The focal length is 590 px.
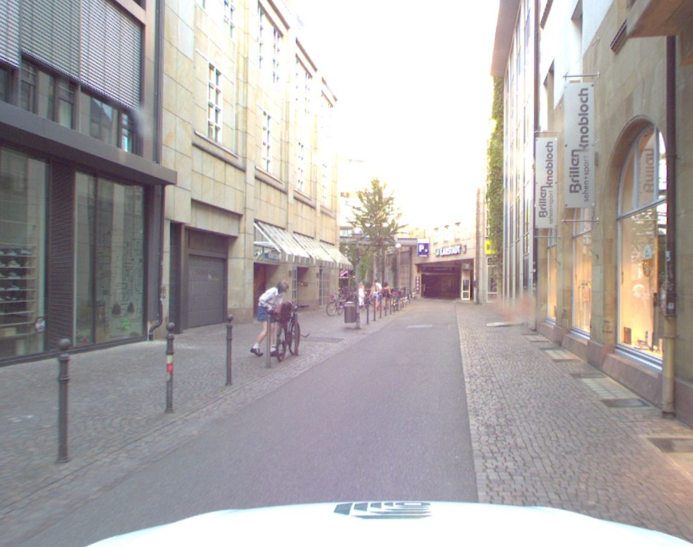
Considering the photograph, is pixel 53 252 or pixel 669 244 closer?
pixel 669 244

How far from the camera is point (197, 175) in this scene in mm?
17686

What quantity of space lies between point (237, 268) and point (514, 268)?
1130 cm

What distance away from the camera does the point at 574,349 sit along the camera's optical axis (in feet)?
39.0

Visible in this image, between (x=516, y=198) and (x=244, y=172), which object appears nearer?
(x=244, y=172)

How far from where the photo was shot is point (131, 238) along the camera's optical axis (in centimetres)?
1484

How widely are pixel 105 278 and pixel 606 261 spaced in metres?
11.7

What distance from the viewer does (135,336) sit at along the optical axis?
47.5ft

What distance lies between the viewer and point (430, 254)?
50.8m

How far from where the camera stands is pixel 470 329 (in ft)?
61.9

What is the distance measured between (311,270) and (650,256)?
24.6 meters

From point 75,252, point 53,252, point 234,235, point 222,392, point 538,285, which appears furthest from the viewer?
point 234,235

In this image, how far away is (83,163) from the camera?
39.9 ft

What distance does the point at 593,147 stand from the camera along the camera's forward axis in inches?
396

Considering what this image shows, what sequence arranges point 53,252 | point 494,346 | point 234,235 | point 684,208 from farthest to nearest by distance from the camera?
point 234,235 > point 494,346 > point 53,252 > point 684,208

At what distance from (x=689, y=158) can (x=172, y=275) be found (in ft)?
44.3

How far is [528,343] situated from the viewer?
14.0 m

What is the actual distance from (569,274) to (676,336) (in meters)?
7.25

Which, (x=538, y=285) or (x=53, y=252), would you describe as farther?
(x=538, y=285)

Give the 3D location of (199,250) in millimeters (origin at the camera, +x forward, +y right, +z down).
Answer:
(19062, -4681, -711)

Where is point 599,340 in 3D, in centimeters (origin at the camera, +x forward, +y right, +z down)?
(981, 430, 113)

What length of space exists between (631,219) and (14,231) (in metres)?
11.2

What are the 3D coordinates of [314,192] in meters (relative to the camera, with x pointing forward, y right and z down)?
(31.72, -1.68, -4.30)
